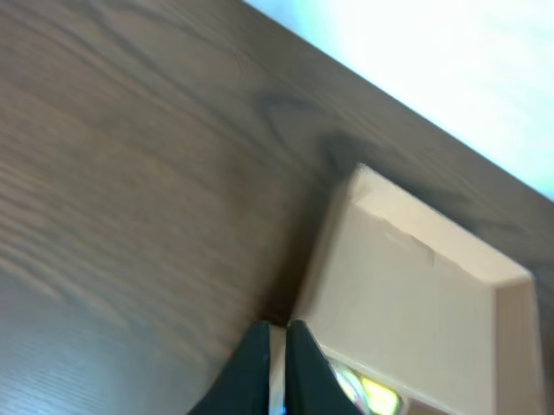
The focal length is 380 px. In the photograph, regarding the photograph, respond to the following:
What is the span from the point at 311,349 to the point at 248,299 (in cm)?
28.6

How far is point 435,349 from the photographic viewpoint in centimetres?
31.8

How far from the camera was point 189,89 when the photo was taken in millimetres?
373

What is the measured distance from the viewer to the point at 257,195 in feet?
1.232

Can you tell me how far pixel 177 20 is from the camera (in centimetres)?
38.3

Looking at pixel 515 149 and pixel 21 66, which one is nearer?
pixel 21 66

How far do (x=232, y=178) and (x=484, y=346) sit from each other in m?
0.282

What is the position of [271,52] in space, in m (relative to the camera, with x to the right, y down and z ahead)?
(-0.006, -0.170, 0.411)

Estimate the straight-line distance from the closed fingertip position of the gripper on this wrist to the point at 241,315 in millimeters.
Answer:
264

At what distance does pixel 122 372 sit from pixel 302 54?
0.366 meters

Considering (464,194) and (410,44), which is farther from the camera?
(464,194)

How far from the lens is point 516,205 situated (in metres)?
0.484

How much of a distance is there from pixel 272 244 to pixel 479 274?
7.96 inches

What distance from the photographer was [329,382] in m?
0.064

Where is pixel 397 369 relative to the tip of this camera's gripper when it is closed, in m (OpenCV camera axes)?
(0.098, 0.096, 0.203)

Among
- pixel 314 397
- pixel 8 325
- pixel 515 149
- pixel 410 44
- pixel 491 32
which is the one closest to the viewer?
pixel 314 397

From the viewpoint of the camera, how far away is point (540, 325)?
0.461 m

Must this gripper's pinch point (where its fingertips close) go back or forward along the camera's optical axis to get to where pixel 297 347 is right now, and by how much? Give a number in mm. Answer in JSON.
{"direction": "back", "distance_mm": 18}

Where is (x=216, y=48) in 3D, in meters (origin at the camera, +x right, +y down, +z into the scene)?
(-0.063, -0.166, 0.390)

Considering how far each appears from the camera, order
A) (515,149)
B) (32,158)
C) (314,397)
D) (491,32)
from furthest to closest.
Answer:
(515,149) > (491,32) > (32,158) > (314,397)

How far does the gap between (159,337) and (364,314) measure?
0.575ft

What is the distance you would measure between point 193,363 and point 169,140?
206 millimetres

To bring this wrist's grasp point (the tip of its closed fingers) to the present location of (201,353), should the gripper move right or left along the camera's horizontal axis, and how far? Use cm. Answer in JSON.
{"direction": "left", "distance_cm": 6.6}

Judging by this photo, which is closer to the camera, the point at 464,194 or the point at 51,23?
the point at 51,23

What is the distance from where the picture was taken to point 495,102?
404 mm

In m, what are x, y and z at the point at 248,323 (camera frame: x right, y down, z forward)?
(-0.026, 0.108, 0.349)

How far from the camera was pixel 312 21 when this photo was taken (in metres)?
0.407
